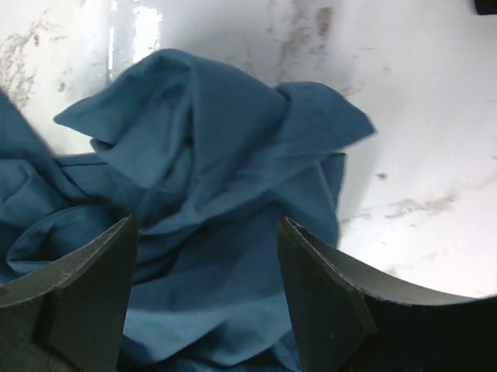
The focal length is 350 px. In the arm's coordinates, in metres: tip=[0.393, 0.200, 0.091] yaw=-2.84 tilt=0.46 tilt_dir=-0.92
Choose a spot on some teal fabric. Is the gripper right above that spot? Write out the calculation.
Teal fabric: at (210, 154)
Spot straight below the gripper: (212, 204)
Gap right in the picture ≈ -0.001 m
Gap up in the picture ≈ 0.027 m
Picture right, in the arm's axes = (cos(yaw), sin(yaw)) = (cos(-2.84), sin(-2.84)) = (-0.955, -0.297)
Picture up, in the arm's axes = (-sin(yaw), cos(yaw)) = (0.297, -0.955)
Move = gap right × picture right + gap up × picture up = -0.001 × (-0.955, -0.297) + 0.027 × (0.297, -0.955) = (0.009, -0.025) m
Goal = tip + move = (0.393, 0.200) + (0.009, -0.025) = (0.402, 0.175) m
Length of the move = √(0.009² + (-0.025)²) = 0.027 m
Lined up (within 0.02 m)? 0.027 ≥ 0.02, so no
